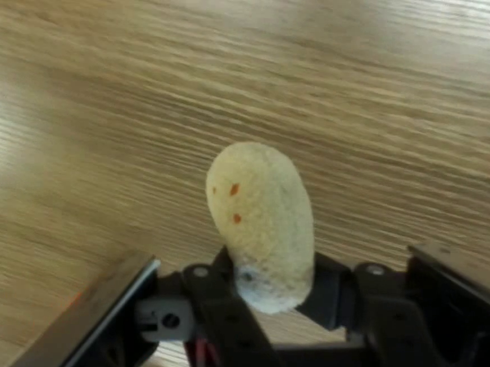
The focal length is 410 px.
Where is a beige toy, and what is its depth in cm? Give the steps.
Location: (258, 201)
Edge pixels: (224, 239), (311, 210)
Size in pixels = sqrt((311 - 224)**2 + (239 - 210)**2) = 92 px
True size ~ 3.1 cm
Distance from the camera = focal length * true size / size in pixels = 410 * 3.1 / 92 = 13.8 cm
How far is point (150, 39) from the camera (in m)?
0.228
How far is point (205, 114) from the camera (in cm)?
23.3
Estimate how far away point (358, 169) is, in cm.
22.2
